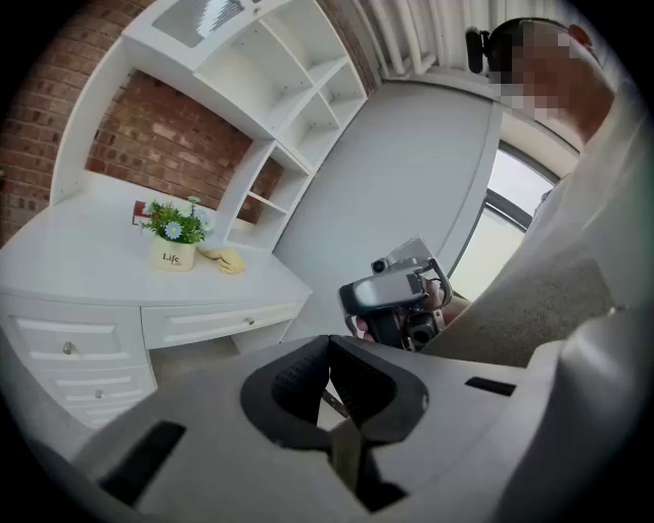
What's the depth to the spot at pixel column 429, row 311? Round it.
6 inches
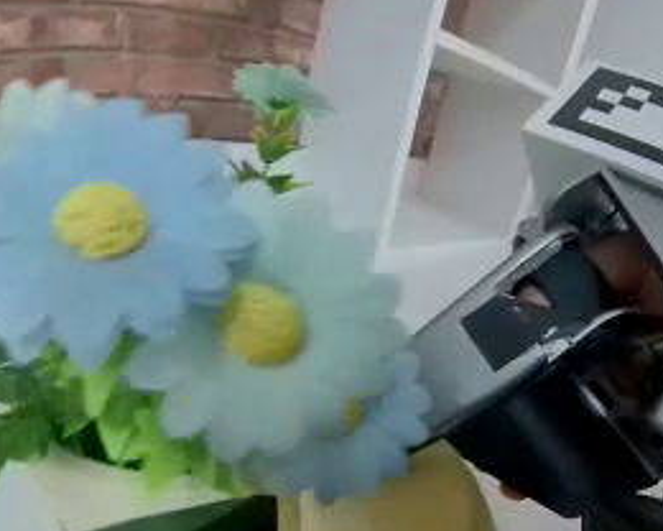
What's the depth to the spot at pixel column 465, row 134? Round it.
26 inches
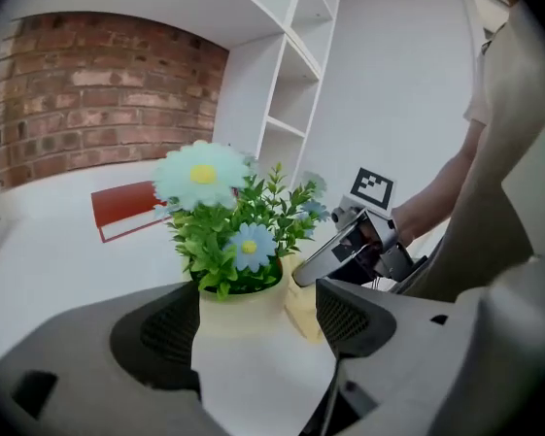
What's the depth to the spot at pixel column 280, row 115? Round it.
23 inches
